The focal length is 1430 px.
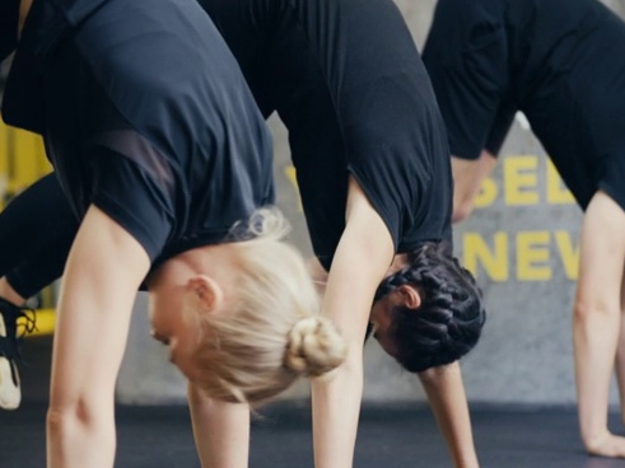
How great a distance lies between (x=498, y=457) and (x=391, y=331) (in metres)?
1.34

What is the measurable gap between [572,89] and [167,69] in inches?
91.2

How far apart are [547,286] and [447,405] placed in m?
2.19

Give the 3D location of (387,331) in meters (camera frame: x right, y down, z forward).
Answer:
(0.14, 0.18, 2.68)

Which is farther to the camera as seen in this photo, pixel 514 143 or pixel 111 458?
pixel 514 143

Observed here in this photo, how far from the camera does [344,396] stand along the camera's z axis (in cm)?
252

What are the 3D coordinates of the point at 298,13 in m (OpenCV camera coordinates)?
(-0.03, -0.45, 2.92)

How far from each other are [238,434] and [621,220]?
180cm

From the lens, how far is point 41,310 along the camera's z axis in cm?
1295

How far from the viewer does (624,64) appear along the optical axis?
3974mm

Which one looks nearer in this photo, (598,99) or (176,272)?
(176,272)

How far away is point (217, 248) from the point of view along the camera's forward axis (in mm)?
1850

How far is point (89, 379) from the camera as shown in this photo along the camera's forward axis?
5.71ft

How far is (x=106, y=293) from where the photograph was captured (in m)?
1.72

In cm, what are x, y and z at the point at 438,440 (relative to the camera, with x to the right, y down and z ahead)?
(37, 61, 424)

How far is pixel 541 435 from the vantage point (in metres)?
4.34

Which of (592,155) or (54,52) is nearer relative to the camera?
(54,52)

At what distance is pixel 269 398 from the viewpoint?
1.98 meters

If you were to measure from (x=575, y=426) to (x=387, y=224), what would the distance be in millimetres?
2133

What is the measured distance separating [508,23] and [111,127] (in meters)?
2.45

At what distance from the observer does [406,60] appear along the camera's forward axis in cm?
286

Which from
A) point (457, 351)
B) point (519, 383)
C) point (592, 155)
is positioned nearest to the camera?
point (457, 351)

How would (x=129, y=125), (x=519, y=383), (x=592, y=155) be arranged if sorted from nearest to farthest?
(x=129, y=125) → (x=592, y=155) → (x=519, y=383)
